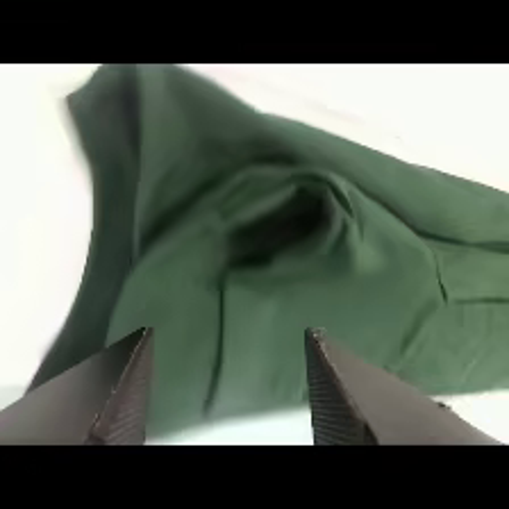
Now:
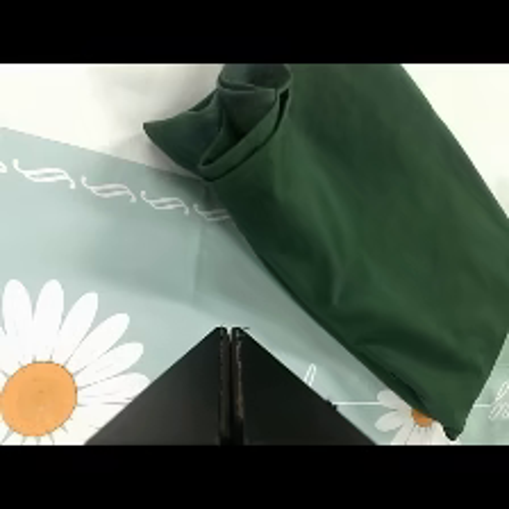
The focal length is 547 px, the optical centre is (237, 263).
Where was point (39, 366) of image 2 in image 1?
out of view
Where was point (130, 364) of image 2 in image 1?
out of view
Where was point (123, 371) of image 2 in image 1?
out of view
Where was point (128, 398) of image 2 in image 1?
out of view
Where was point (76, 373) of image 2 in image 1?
out of view
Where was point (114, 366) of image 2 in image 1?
out of view
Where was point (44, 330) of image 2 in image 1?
out of view
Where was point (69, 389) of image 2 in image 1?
out of view
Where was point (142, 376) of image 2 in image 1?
out of view
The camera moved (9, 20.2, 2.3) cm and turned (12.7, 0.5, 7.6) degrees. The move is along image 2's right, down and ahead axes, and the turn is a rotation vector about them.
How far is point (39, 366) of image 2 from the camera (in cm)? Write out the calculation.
Match in image 1: out of view, so can't triangulate
Depth ≈ 27.3 cm
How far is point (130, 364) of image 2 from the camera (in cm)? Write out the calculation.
Match in image 1: out of view, so can't triangulate
Depth ≈ 30.0 cm
